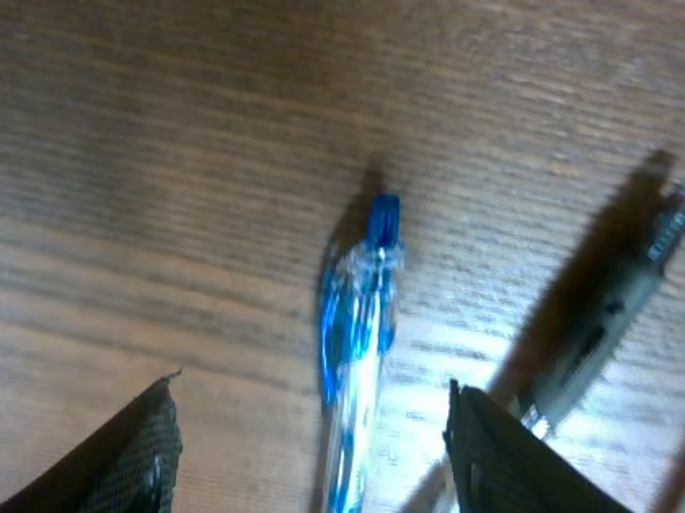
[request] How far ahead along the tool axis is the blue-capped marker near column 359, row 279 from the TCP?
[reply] About 25mm.
